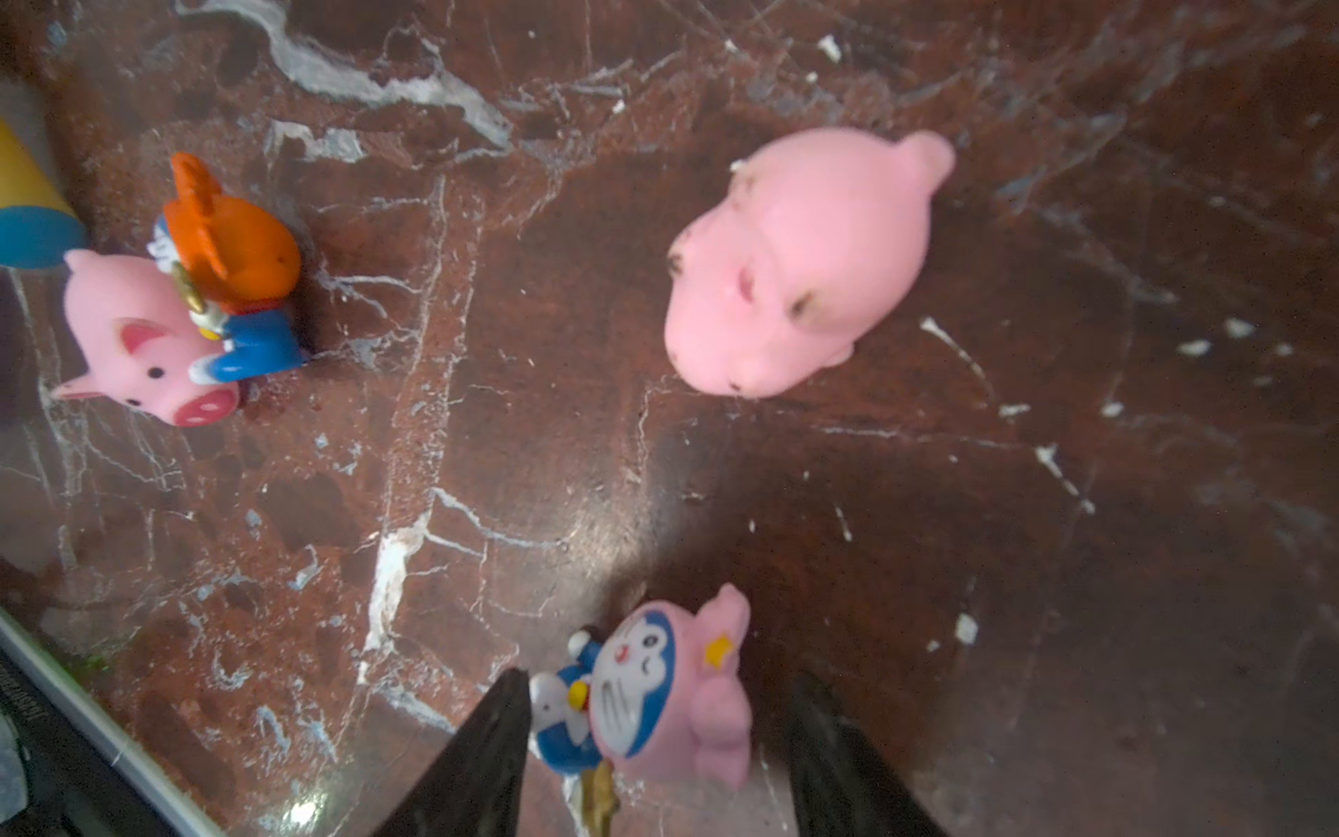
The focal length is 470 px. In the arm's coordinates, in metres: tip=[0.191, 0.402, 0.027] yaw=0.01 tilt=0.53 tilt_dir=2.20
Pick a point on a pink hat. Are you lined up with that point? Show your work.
Pink hat: pixel (712, 708)
Spot straight below the gripper: (647, 690)
Gap right in the image ≈ 0.015 m
Gap up in the image ≈ 0.005 m, ignoring height (the point only appears below the landing spot because of the viewpoint)
Image right, in the arm's axes = (cos(yaw), sin(yaw)) = (cos(0.01), sin(0.01)) = (1.000, 0.010)
Image up, in the arm's axes = (-sin(yaw), cos(yaw)) = (-0.010, 1.000)
Move = gap right × image right + gap up × image up = 0.015 × (1.000, 0.010) + 0.005 × (-0.010, 1.000) = (0.015, 0.005) m
Target = tip + move = (0.191, 0.402) + (0.015, 0.005) = (0.206, 0.407) m
Length of the move = √(0.015² + 0.005²) = 0.016 m
Lined up (within 0.02 m)? 0.016 < 0.02, so yes
